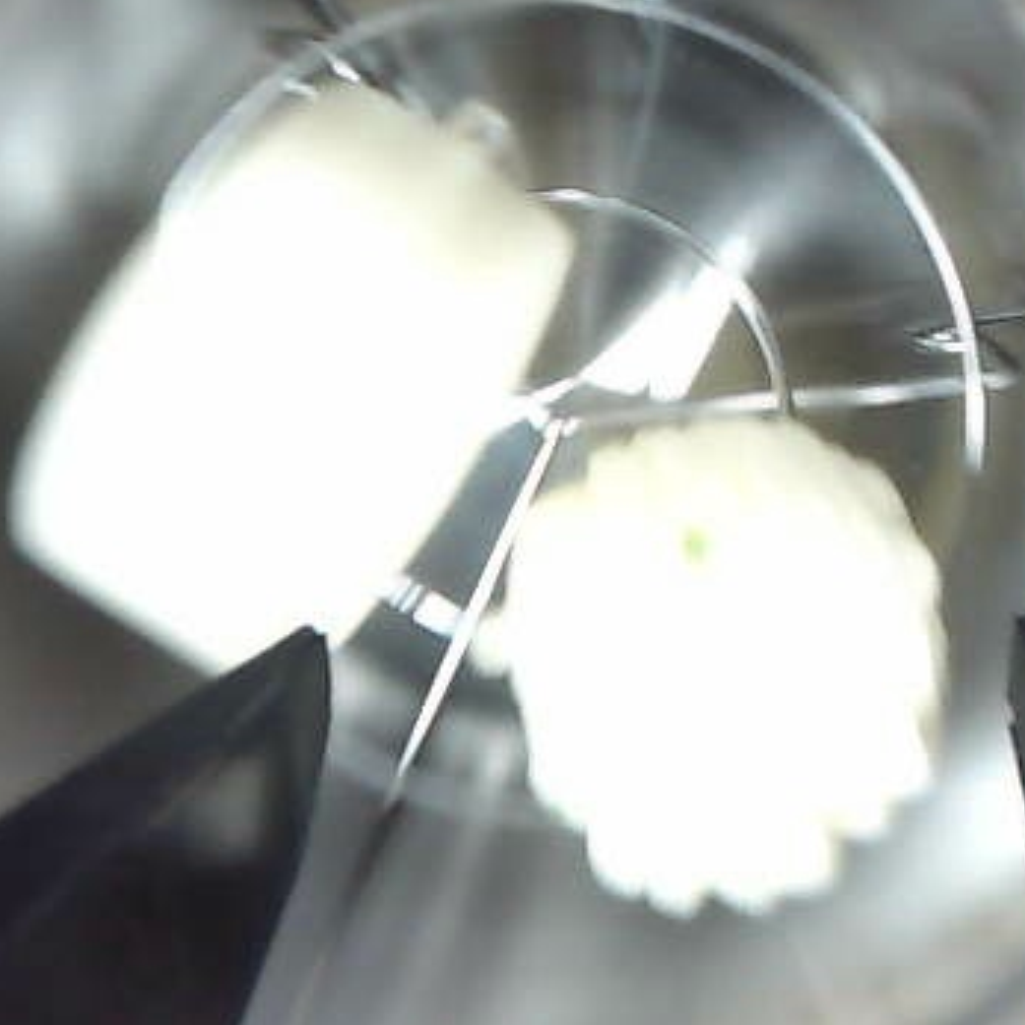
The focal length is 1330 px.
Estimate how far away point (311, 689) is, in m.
0.115
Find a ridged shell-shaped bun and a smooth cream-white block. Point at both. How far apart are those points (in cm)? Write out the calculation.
Ridged shell-shaped bun: pixel (725, 654), depth ≈ 14.2 cm
Smooth cream-white block: pixel (290, 367), depth ≈ 13.0 cm
Offset in the image plane ≈ 5.3 cm
Depth offset = 14.2 - 13.0 = 1.2 cm
Distance = √(offset in the image plane² + depth offset²) = √(5.3² + 1.2²) = 5.4 cm
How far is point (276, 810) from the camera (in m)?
0.107
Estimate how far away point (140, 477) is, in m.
0.132
